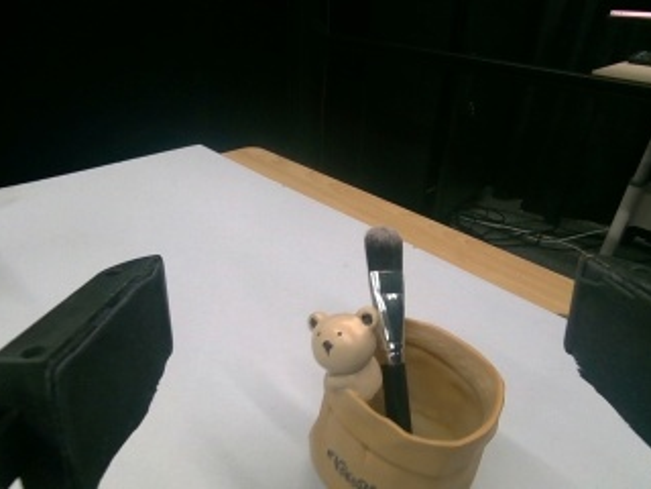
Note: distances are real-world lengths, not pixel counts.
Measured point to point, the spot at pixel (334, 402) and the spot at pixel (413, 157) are 1.5 metres apart.
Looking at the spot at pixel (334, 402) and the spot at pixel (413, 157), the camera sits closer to the spot at pixel (334, 402).
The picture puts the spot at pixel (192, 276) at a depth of 0.4 metres.
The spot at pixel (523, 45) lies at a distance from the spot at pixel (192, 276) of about 1.9 metres.
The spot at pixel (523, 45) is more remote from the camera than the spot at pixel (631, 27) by 0.3 metres.
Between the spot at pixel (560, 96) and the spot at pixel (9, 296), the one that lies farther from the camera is the spot at pixel (560, 96).
